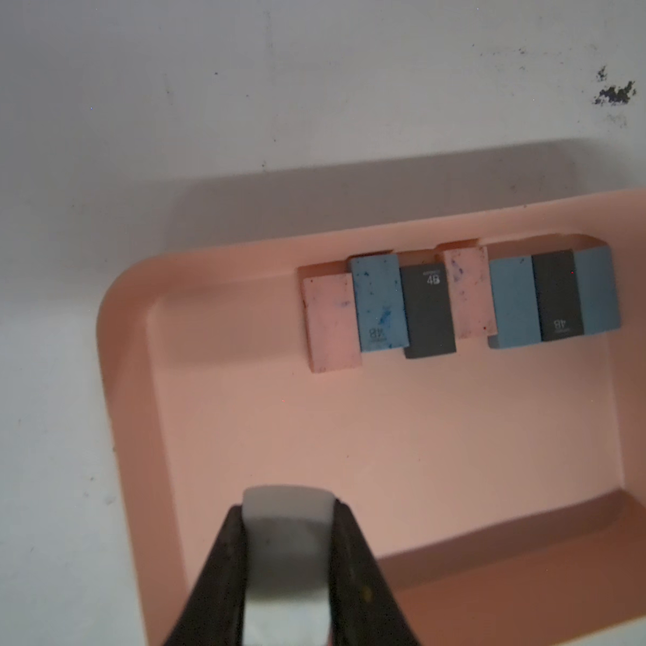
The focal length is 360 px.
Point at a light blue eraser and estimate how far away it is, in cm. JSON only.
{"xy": [596, 276], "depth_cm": 19.9}
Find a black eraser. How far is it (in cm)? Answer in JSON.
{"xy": [423, 279], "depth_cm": 18.4}
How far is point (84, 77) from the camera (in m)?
0.172
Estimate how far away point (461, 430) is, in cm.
19.8
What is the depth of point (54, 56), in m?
0.171
